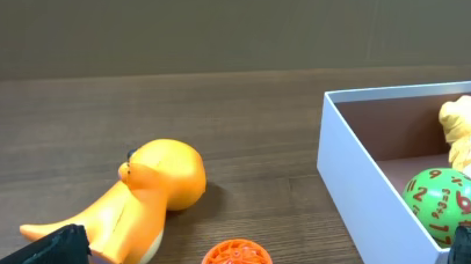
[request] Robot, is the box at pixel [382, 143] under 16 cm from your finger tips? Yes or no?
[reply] no
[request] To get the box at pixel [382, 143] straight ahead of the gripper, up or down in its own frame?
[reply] In the end effector's frame, pointing straight at the box at pixel [382, 143] requires the gripper to move down.
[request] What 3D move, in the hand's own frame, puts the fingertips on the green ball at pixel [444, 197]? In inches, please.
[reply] Shift 5.1 in to the right, 4.3 in down and 6.0 in forward.
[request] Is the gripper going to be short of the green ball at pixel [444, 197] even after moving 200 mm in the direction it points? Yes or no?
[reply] no
